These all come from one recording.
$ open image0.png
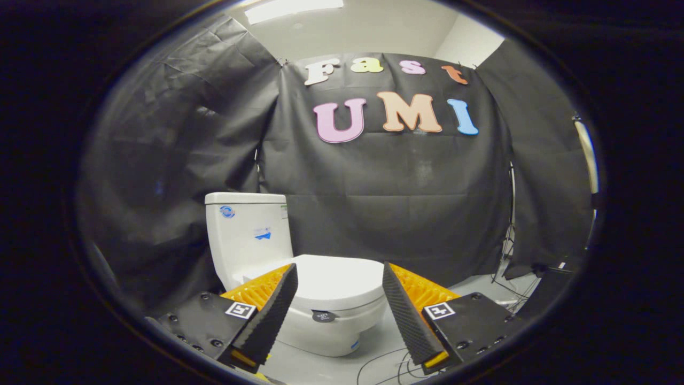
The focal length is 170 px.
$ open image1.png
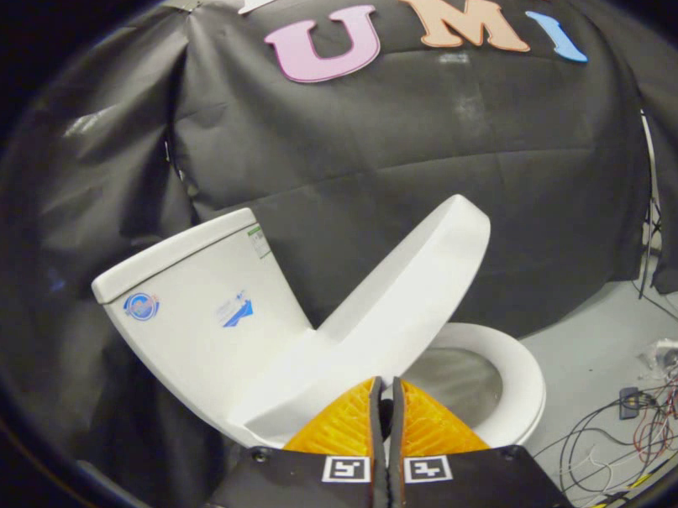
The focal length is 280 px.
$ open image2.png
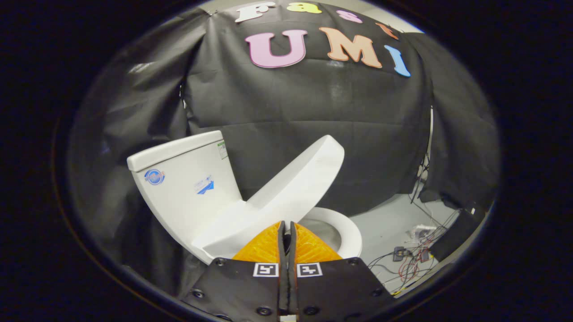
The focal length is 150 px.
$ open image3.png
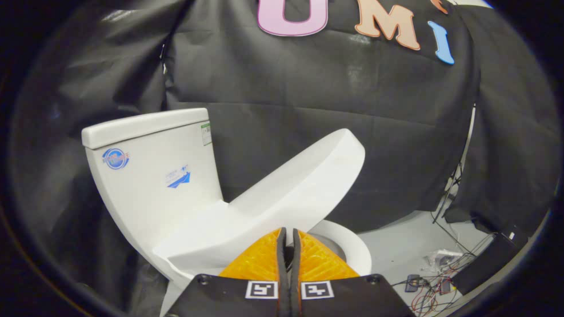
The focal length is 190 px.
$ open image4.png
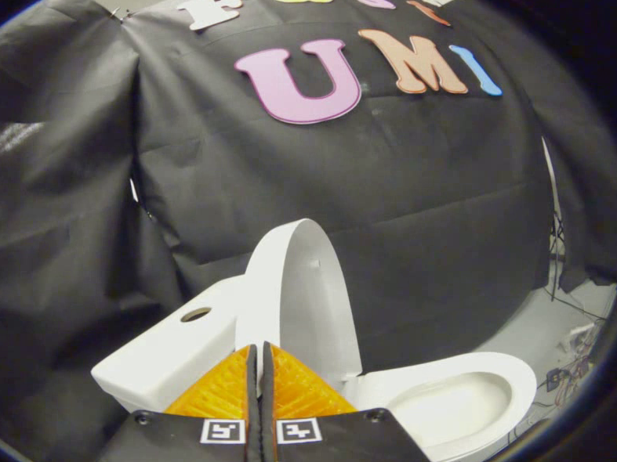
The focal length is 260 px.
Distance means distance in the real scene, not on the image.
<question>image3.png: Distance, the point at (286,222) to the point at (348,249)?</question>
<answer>~25.9 cm</answer>
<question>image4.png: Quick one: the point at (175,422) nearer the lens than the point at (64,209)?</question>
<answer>yes</answer>
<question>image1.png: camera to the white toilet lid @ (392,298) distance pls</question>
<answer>~14.7 cm</answer>
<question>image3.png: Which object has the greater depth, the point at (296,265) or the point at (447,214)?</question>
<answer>the point at (447,214)</answer>
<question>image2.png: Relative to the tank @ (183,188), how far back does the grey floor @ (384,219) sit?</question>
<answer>~40.4 cm</answer>
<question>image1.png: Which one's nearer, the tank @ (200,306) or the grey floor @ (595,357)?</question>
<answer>the tank</answer>
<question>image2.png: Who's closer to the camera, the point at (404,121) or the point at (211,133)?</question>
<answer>the point at (211,133)</answer>
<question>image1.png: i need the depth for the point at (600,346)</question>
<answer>~47.9 cm</answer>
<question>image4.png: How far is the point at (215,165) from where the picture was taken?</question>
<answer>~60.2 cm</answer>
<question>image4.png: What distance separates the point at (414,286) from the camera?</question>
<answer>~66.6 cm</answer>
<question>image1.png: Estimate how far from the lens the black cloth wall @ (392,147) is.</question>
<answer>~61.0 cm</answer>
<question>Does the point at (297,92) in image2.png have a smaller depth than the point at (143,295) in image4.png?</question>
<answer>no</answer>
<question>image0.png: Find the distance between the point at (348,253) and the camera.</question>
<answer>~85.5 cm</answer>
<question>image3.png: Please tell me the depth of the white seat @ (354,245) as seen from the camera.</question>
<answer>~32.1 cm</answer>
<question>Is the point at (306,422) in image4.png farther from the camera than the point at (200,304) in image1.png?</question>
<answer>no</answer>
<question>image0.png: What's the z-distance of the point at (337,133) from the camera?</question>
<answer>~89.8 cm</answer>
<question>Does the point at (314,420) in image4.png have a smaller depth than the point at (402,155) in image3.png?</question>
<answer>yes</answer>
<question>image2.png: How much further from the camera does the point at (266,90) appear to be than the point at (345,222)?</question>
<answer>~24.1 cm</answer>
